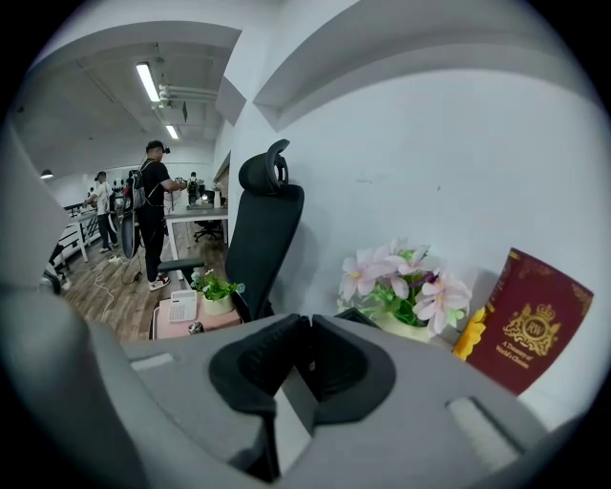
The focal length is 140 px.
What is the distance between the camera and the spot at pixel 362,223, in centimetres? 35.1 cm
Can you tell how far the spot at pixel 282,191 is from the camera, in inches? 15.2 in
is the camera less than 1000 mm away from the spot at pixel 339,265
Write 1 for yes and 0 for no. 1
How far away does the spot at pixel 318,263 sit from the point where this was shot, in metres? 0.500 m
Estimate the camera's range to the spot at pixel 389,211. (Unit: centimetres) 29.2 cm
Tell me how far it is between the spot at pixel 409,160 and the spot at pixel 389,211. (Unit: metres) 0.117 m
